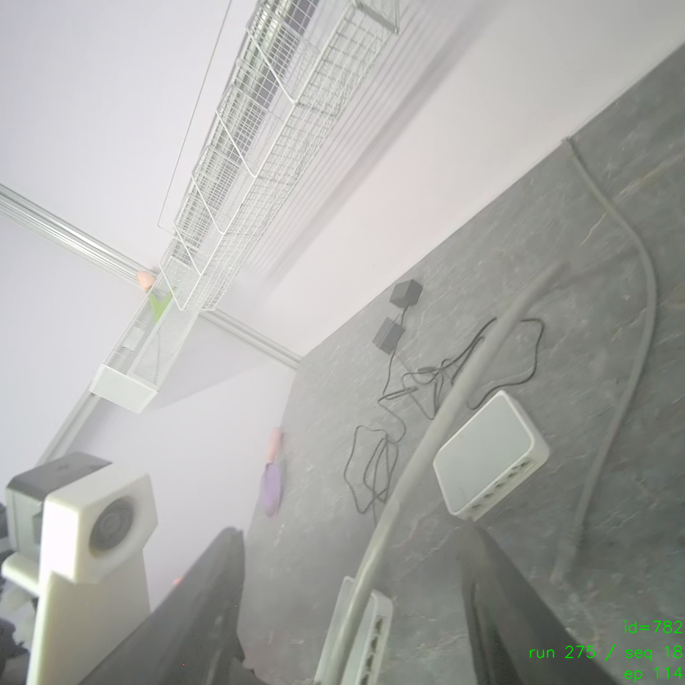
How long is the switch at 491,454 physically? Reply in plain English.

My estimate is 11 cm.

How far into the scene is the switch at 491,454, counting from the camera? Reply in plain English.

35 cm.

